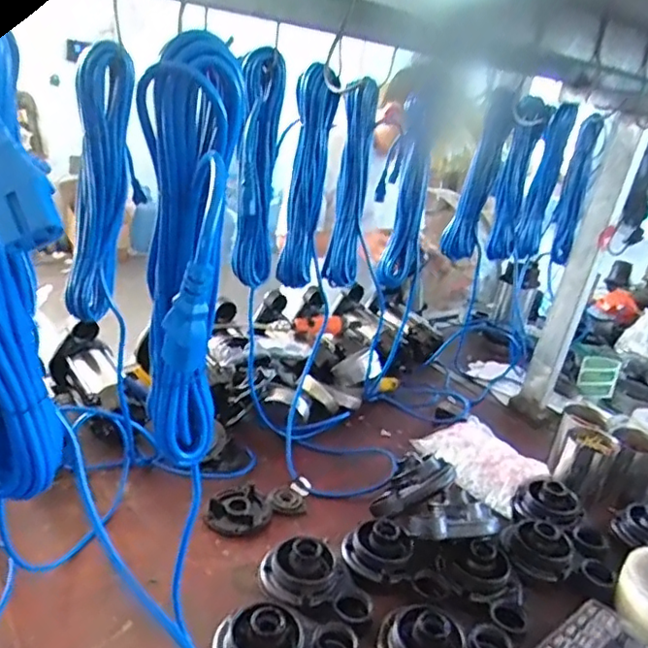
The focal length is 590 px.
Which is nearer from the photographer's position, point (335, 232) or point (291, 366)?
point (335, 232)

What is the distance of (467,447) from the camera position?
1.158m

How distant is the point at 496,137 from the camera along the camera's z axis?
1.224 metres

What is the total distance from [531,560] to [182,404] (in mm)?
661

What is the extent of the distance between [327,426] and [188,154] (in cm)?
84.1

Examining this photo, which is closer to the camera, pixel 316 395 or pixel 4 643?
pixel 4 643

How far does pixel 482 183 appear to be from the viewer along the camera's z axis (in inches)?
50.52

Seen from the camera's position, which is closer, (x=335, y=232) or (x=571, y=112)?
(x=335, y=232)

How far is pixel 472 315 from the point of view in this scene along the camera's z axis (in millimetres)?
1868

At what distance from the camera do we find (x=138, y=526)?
3.034 feet

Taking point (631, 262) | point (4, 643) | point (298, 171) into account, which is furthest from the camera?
point (631, 262)

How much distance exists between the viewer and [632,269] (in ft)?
8.006

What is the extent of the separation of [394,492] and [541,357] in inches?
23.20

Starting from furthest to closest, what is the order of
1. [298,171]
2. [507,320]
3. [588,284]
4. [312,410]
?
[507,320], [588,284], [312,410], [298,171]

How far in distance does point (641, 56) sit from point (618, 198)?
18.55 inches

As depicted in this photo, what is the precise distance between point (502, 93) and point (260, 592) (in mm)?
984

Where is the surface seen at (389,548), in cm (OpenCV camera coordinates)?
(9.5, 32.6, 86.3)

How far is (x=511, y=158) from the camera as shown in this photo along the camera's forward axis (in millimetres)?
1274

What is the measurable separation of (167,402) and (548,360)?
42.57 inches

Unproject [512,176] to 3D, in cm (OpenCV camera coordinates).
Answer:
(41.1, -32.2, 129.6)

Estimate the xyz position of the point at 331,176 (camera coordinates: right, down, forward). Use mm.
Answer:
(13, -255, 1027)

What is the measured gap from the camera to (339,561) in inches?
33.78

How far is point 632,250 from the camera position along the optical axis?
2379mm
